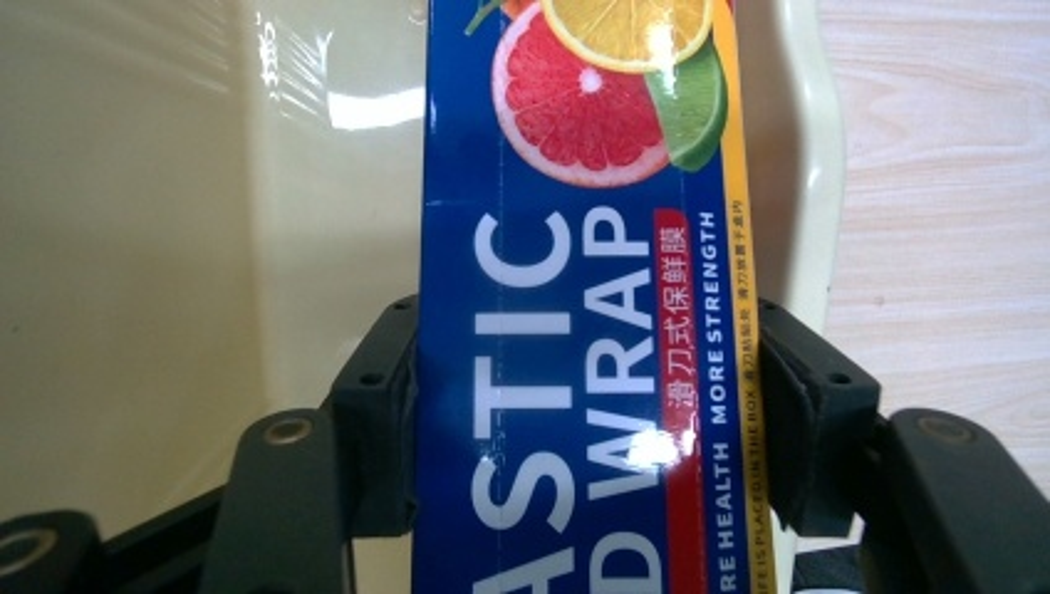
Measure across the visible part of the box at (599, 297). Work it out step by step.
Real size ~ 5.1 cm
Endpoints: (419, 297), (756, 297)
Apparent size = 756 - 419 = 337 px
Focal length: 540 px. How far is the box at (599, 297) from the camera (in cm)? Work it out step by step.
Distance = focal length * real size / apparent size = 540 * 5.1 / 337 = 8.2 cm
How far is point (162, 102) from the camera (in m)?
0.157
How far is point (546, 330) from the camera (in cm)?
8.0
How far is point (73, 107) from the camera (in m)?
0.121
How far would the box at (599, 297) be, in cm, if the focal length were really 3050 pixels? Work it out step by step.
Distance = focal length * real size / apparent size = 3050 * 5.1 / 337 = 46.2 cm
